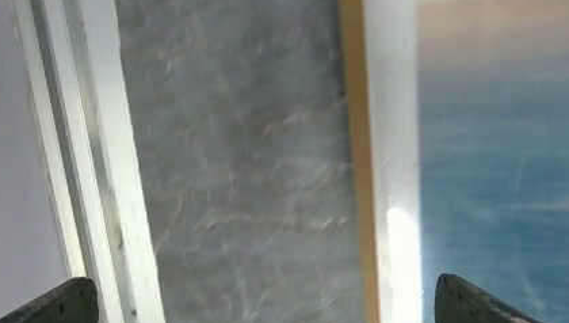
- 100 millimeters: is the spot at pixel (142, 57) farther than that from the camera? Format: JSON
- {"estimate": true}
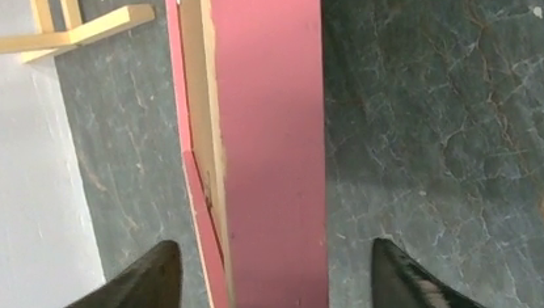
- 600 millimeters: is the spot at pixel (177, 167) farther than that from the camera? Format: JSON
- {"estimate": false}
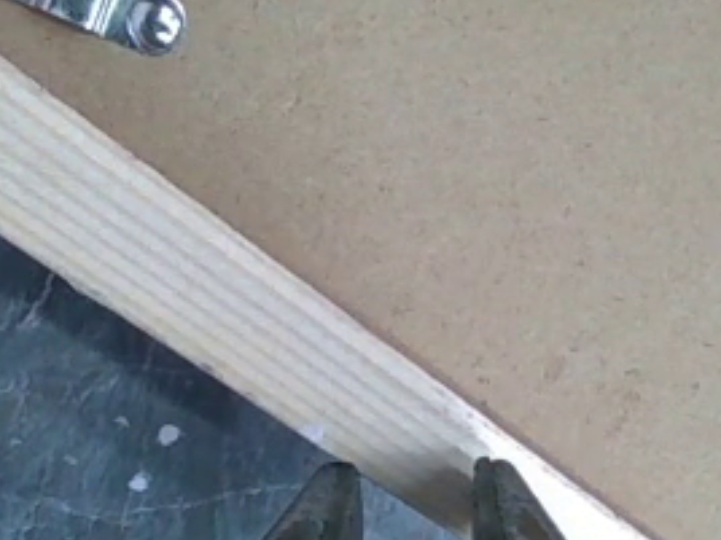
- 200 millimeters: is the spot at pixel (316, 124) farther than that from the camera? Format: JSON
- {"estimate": false}
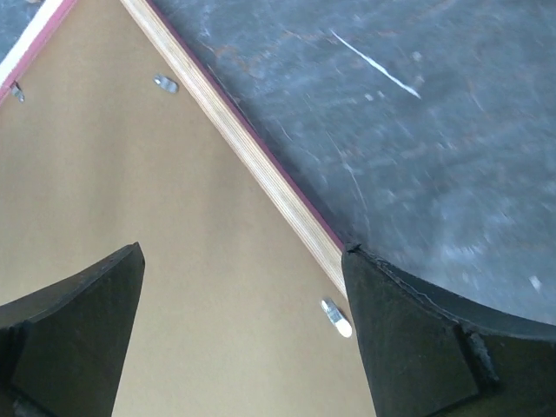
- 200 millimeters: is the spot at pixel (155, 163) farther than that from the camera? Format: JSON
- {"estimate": true}
